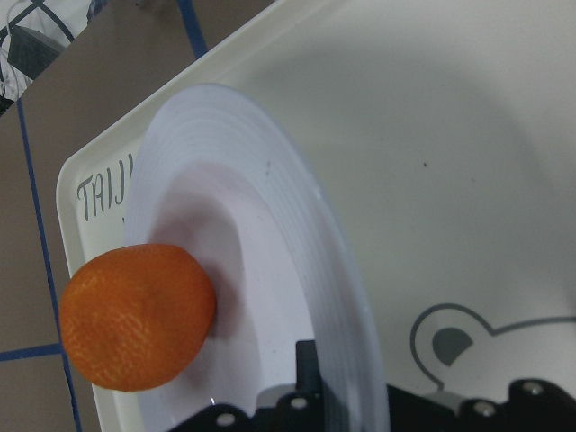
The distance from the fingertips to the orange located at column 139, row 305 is 7.9 centimeters.
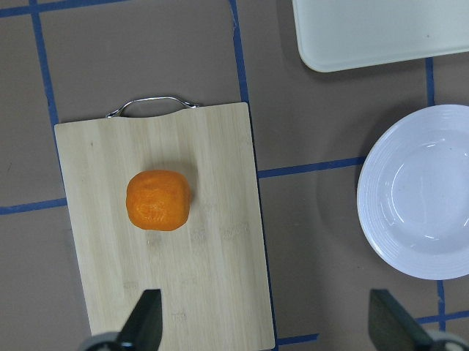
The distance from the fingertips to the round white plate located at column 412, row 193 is 36.9 centimeters.
